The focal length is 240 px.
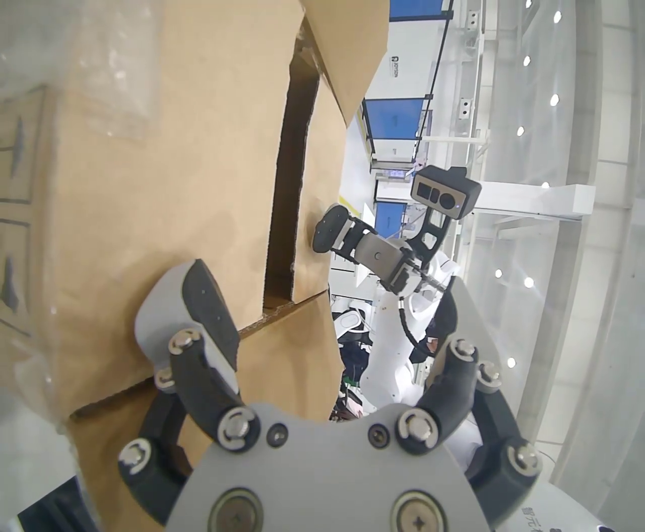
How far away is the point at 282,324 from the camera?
0.681 feet

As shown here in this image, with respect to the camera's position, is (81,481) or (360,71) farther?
(360,71)

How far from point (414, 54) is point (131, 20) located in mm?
3665

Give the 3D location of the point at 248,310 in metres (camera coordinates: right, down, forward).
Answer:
(-0.054, 0.030, 0.163)

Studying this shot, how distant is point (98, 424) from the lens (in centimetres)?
7.4

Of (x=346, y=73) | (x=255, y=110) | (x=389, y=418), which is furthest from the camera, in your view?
(x=346, y=73)

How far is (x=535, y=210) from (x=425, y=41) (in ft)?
11.938

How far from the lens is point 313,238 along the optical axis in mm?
271

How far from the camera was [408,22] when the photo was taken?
87.82 inches

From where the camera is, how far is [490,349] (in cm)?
8.1

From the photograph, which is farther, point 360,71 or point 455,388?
point 360,71

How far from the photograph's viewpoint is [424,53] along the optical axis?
2605mm

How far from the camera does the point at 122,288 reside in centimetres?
7.9

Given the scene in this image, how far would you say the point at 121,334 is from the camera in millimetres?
80

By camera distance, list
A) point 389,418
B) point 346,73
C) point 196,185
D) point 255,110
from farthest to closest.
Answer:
point 346,73 > point 255,110 > point 196,185 > point 389,418

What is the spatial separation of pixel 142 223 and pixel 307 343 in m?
0.198

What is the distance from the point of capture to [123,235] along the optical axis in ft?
0.251

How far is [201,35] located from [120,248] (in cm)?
8.9

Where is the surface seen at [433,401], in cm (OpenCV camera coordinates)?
(2.9, 3.7, 6.5)

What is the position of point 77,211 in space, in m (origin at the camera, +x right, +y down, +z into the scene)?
(-0.069, -0.015, 0.062)

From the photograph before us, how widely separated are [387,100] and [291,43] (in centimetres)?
430.2

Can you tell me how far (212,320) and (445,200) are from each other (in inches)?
10.01
